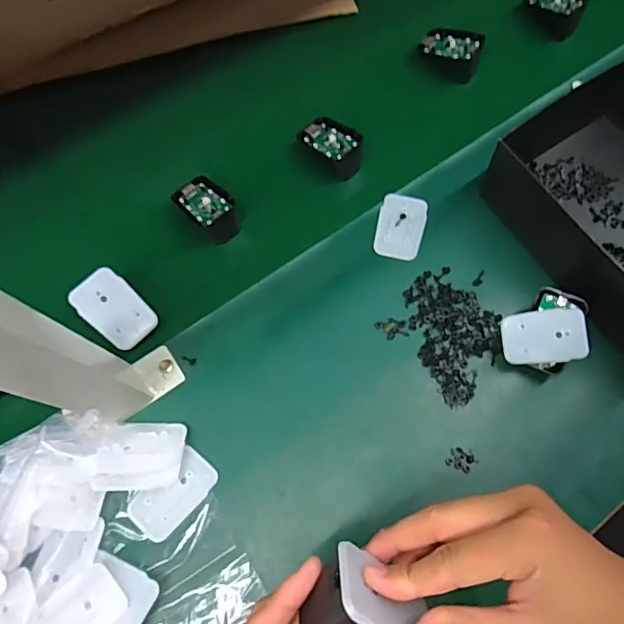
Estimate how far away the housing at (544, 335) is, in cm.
44.3
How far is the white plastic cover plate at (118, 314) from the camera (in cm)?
44.7
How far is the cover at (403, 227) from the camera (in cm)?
49.5
